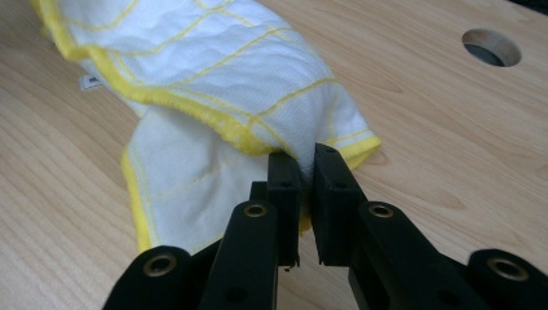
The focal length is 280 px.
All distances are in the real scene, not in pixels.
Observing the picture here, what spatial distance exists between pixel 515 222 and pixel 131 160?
223mm

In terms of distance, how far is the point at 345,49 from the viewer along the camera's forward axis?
0.755ft

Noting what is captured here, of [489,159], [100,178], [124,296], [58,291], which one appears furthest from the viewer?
[489,159]

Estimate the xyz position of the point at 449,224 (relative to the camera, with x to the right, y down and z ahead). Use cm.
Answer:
(10.2, 4.0, 16.1)

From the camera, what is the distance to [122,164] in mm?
160

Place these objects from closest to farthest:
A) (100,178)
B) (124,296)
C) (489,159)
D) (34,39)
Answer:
(124,296)
(100,178)
(489,159)
(34,39)

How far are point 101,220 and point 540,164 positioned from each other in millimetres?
274

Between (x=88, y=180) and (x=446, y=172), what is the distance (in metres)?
0.22

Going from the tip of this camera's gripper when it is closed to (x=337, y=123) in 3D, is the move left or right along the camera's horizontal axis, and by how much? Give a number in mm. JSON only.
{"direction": "right", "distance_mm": 29}

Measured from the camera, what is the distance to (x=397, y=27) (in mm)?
249

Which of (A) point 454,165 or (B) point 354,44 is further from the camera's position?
(B) point 354,44

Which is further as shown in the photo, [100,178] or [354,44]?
[354,44]

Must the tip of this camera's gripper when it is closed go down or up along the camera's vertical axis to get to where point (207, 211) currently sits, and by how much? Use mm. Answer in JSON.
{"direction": "down", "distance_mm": 19}

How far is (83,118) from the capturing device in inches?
7.19

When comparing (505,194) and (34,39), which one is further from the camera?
(34,39)

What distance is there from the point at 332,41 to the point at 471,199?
0.509ft

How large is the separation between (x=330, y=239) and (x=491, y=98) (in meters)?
0.21

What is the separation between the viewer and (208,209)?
0.14 meters

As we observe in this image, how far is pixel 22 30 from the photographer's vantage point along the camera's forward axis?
0.22 m

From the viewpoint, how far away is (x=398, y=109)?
20.2cm

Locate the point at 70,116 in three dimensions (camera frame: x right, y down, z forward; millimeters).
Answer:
(-133, -26, 183)

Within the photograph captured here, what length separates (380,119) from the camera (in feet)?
0.64

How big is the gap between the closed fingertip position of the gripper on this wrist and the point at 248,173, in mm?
42

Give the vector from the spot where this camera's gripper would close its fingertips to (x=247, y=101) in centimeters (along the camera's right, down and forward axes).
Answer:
(-2.0, -3.2, 0.9)

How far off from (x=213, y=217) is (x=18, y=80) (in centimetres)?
18.0

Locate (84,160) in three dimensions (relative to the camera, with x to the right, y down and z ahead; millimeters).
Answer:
(-113, 3, 167)

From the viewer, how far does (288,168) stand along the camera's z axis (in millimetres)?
92
